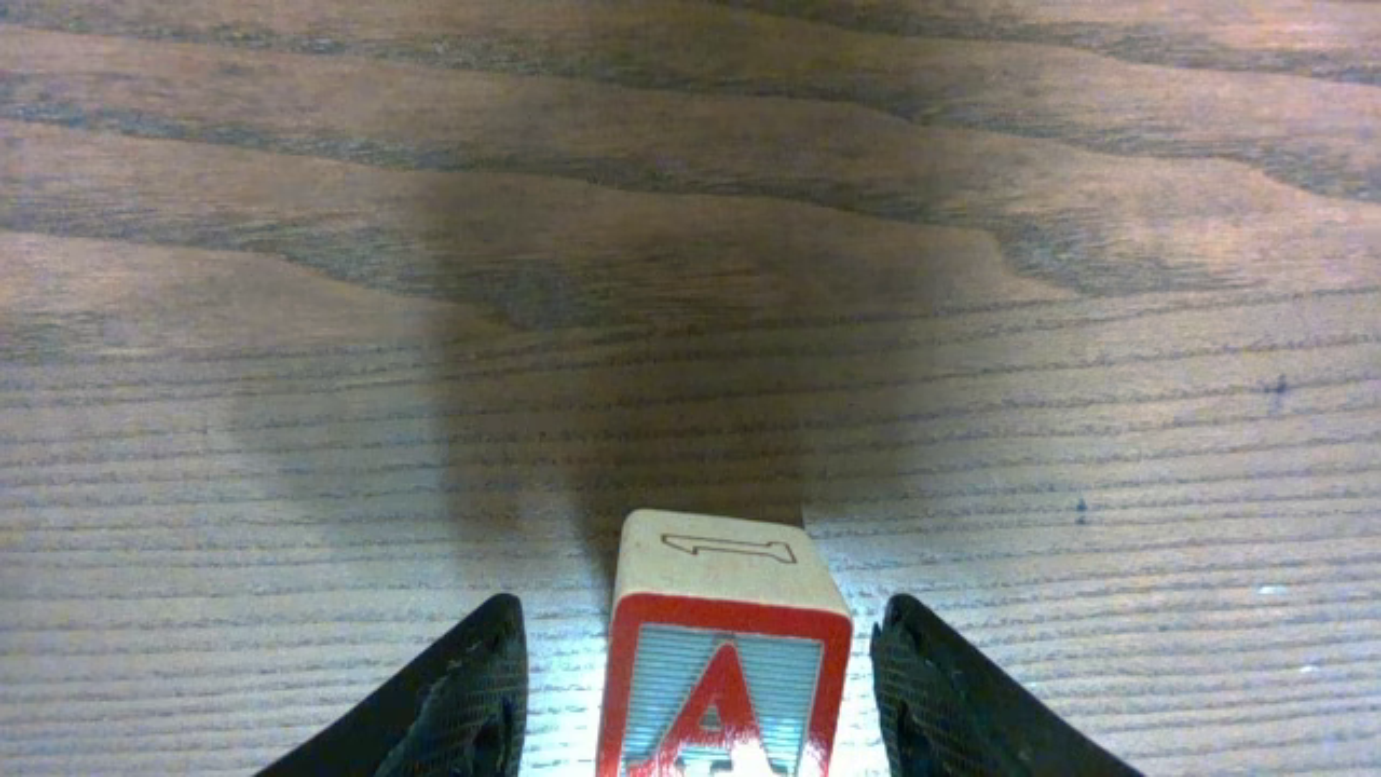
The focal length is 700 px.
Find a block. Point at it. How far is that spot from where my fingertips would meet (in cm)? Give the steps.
Where the fingertips would meet: at (688, 637), depth ≈ 9.5 cm
Block: at (730, 629), depth ≈ 8.4 cm
Forward = object depth − fingertip depth = 8.4 − 9.5 = -1.1 cm
Right of the fingertips ≈ 0.5 cm
Down from the fingertips ≈ -0.5 cm
Total distance = √(forward² + right² + down²) = √((-1.1)² + 0.5² + (-0.5)²) = 1.3 cm
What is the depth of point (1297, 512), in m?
0.119
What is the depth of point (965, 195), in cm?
10.7
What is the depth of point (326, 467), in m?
0.108
